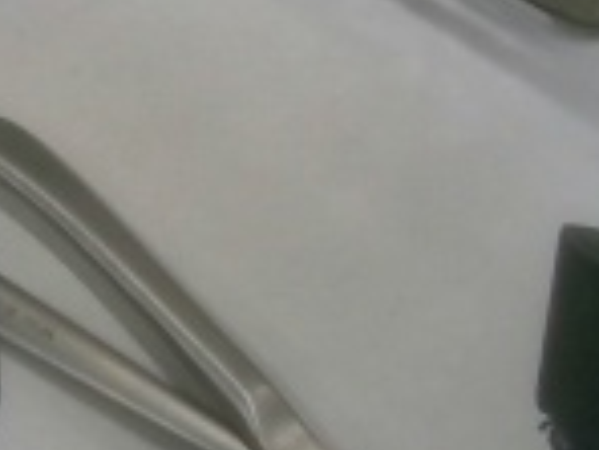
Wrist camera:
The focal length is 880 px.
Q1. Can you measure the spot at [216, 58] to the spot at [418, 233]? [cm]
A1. 7.5 centimetres

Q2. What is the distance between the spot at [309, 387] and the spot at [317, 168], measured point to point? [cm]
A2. 5.8 centimetres

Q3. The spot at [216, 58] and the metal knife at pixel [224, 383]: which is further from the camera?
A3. the spot at [216, 58]

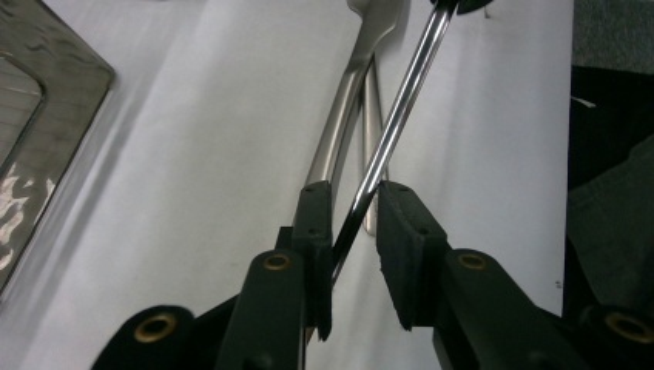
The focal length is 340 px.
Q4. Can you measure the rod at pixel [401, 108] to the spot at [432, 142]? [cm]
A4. 8.3 centimetres

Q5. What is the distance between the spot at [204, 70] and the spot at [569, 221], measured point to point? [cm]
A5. 23.3 centimetres

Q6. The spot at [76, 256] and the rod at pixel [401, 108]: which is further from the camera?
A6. the spot at [76, 256]

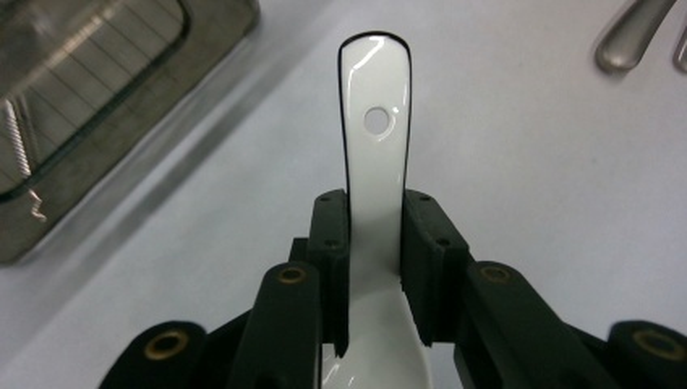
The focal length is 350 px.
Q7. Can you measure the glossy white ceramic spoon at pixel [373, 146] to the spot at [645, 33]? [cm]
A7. 17.7 centimetres

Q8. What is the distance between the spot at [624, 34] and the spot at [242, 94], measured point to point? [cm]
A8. 18.2 centimetres

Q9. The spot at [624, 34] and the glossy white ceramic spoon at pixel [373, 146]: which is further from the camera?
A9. the spot at [624, 34]

